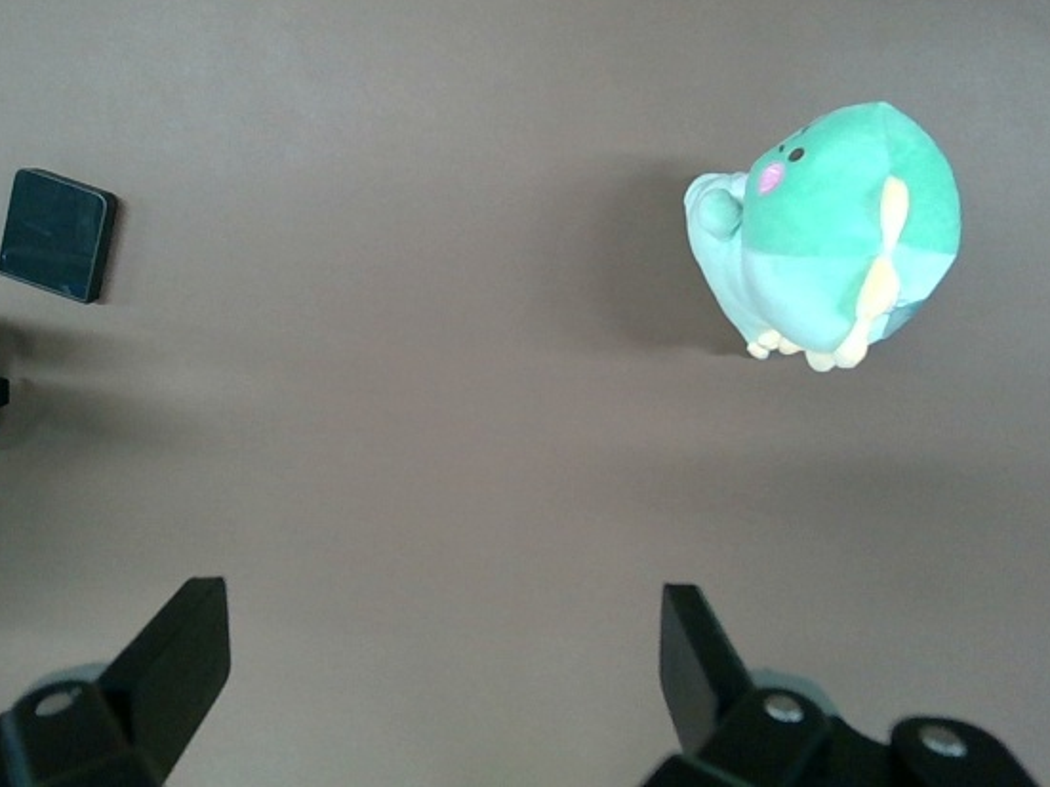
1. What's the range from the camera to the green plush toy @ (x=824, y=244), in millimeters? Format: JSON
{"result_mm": 354}
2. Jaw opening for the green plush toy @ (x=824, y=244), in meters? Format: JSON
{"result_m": 0.109}
